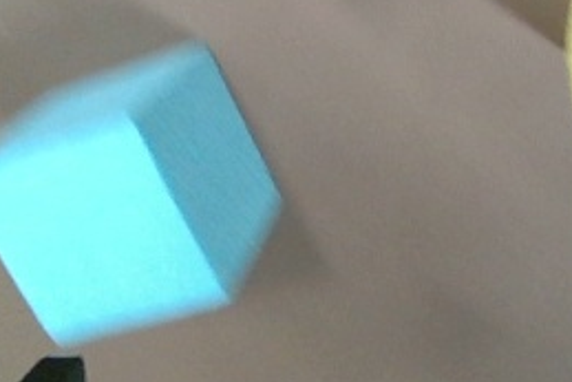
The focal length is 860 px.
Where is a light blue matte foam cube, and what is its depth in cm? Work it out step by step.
Pixel: (124, 197)
Endpoints: (5, 263), (253, 142)
Size in pixels = √((253 - 5)² + (263 - 142)²) = 276 px
Actual size ≈ 8.3 cm
Depth = focal length × actual size / size in pixels = 860 × 8.3 / 276 = 25.9 cm
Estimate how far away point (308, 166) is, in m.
0.291
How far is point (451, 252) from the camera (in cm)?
29.5
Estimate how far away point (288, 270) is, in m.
0.307
